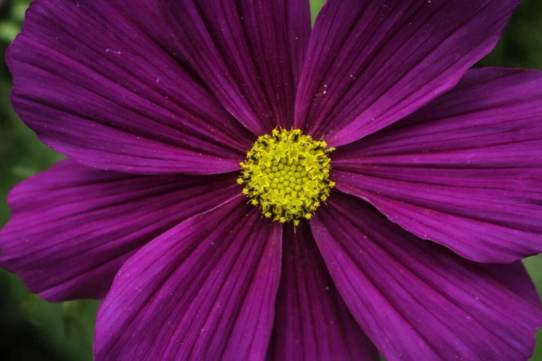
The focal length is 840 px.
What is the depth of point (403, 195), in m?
0.115
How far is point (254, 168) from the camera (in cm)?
11.8
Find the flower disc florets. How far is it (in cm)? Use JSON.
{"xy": [287, 175], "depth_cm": 11.8}
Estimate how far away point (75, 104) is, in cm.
11.0
